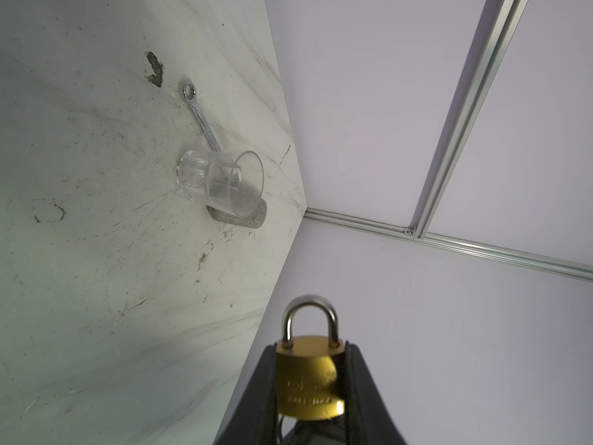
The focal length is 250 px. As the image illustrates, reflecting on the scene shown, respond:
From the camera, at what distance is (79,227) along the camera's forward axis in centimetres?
25.0

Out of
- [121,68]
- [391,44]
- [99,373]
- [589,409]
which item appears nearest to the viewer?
[121,68]

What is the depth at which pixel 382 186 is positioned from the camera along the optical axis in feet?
2.334

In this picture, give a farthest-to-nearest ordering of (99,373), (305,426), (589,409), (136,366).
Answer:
1. (589,409)
2. (136,366)
3. (99,373)
4. (305,426)

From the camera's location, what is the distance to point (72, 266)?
252mm

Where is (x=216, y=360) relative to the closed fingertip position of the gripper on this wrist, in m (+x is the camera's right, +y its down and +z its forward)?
(-0.166, 0.212, 0.429)

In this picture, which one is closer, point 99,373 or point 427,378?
point 99,373

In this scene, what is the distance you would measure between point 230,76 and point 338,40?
22.1cm

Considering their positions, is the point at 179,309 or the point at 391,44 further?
the point at 391,44

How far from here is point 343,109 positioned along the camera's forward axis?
56.9 cm

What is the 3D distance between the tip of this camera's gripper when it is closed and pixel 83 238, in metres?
0.267

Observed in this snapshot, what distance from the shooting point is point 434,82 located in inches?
17.85

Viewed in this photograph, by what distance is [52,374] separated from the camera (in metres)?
0.255

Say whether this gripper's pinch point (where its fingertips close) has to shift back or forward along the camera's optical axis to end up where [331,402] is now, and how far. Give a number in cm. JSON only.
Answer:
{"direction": "back", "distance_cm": 2.6}

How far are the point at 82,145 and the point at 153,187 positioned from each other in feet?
0.272

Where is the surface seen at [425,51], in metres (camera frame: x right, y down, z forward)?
(0.229, -0.282, 0.423)

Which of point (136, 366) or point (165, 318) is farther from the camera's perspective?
point (165, 318)

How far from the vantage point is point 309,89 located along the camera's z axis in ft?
1.837

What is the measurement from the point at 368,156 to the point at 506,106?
0.959 ft

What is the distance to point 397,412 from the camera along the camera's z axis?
598 mm

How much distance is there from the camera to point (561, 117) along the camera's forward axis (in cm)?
40.4

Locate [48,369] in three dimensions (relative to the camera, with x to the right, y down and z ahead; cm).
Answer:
(-23.0, 12.8, 25.1)

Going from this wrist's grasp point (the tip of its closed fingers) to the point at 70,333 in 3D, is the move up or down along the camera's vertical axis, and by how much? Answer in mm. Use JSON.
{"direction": "down", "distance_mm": 52}

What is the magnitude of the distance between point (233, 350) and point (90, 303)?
1.235ft

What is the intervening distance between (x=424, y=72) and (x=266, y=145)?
1.095 feet

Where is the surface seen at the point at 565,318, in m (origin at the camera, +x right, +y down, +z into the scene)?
(0.707, 0.234, 0.612)

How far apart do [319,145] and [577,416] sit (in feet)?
2.739
